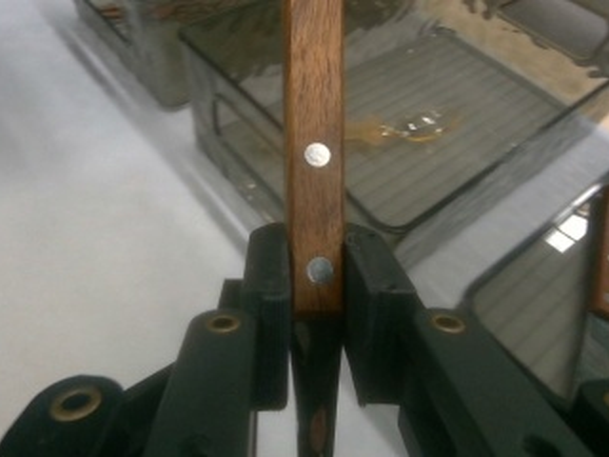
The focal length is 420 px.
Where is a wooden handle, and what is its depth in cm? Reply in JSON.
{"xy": [322, 204], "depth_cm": 8.5}
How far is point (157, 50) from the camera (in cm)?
24.5
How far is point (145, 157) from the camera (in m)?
0.260
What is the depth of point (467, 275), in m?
0.226
